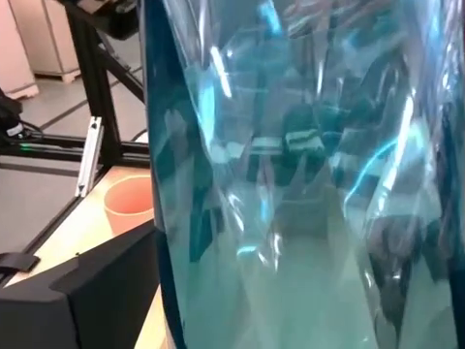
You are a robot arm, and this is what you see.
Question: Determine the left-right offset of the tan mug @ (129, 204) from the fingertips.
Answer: 16 cm to the left

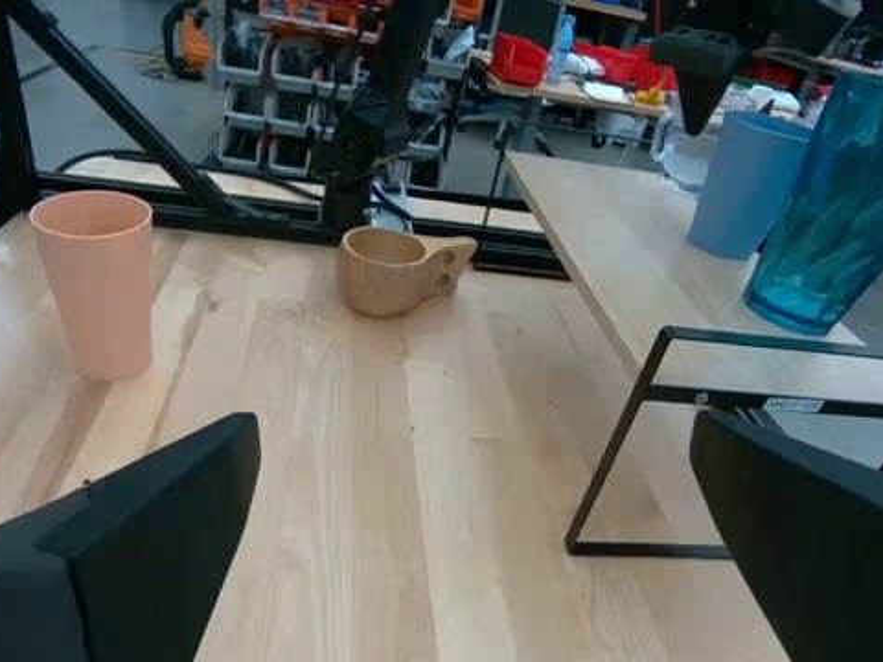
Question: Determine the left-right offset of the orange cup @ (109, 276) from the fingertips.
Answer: 22 cm to the left

